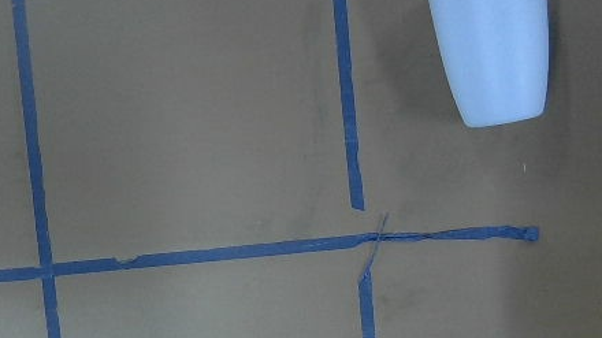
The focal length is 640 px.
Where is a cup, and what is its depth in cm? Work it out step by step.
Position in the image: (489, 7)
Opposite edges: (441, 50), (547, 29)
Size in the image = √((547 − 441)² + (50 − 29)²) = 108 px
Physical size ≈ 7.2 cm
Depth = focal length × physical size / size in the image = 640 × 7.2 / 108 = 42.7 cm
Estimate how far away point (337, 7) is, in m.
0.476
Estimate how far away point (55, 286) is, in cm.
49.2
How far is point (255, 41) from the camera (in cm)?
47.8
